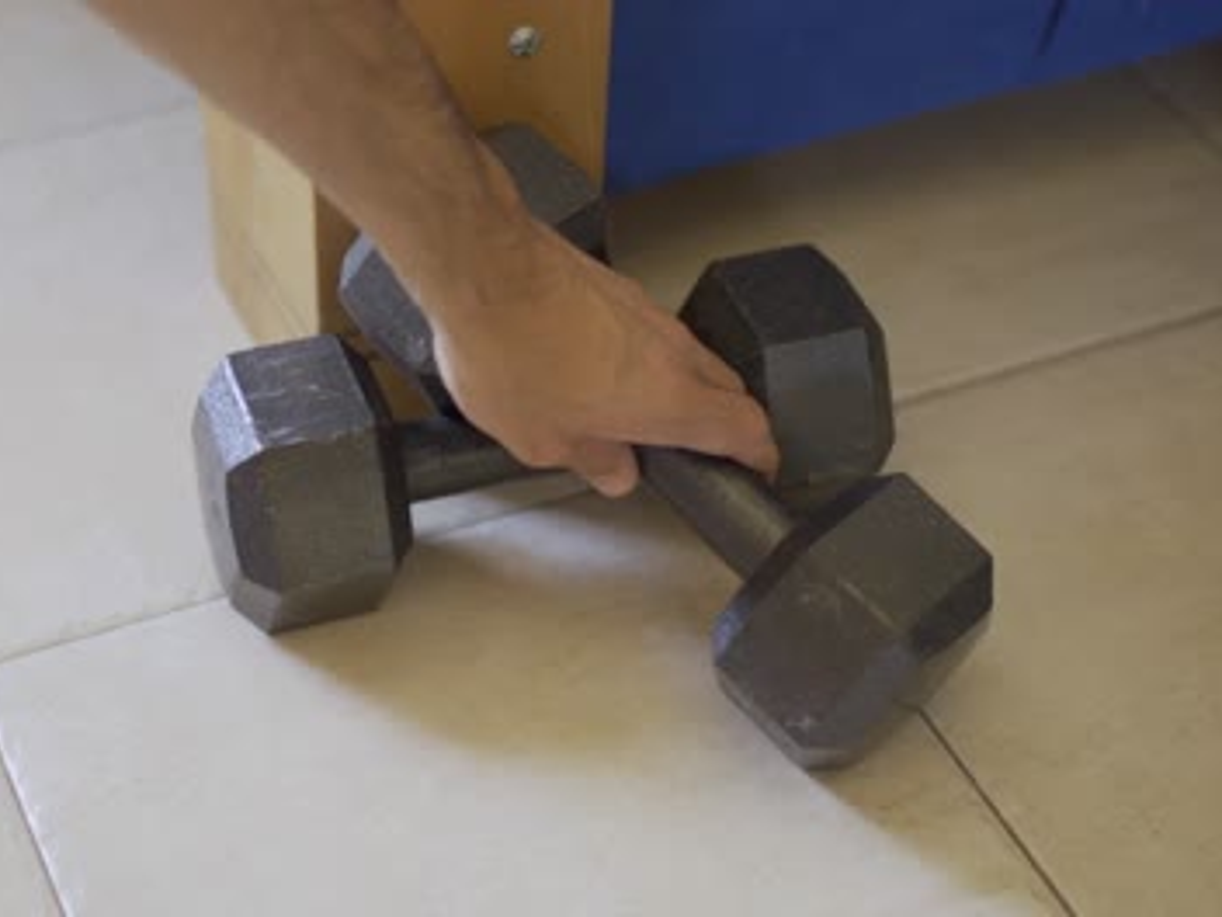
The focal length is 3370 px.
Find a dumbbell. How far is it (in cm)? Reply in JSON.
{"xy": [369, 467], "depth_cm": 123.4}
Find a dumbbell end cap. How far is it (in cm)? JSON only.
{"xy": [300, 484], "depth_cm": 122.6}
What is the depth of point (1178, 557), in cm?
132.3
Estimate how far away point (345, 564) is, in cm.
124.5
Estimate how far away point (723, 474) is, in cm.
125.7
